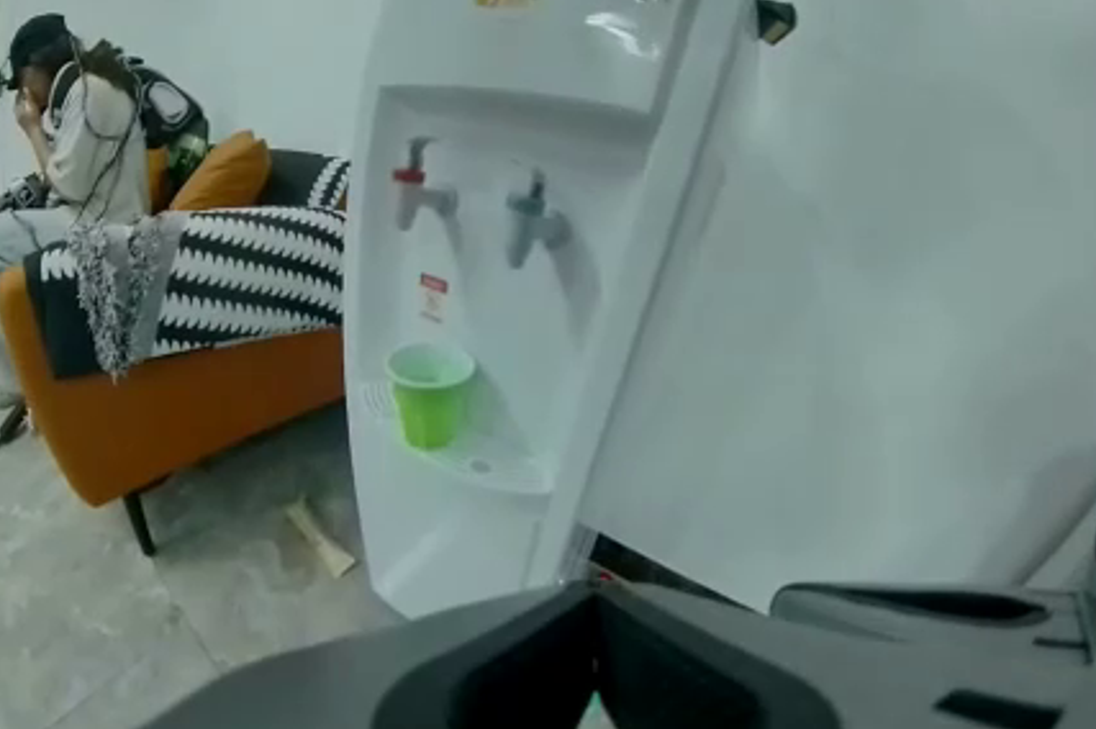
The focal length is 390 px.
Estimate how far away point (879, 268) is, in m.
0.417
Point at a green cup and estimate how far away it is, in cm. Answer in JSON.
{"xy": [429, 396], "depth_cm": 29.0}
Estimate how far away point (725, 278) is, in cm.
50.1
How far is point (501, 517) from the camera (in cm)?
36.5
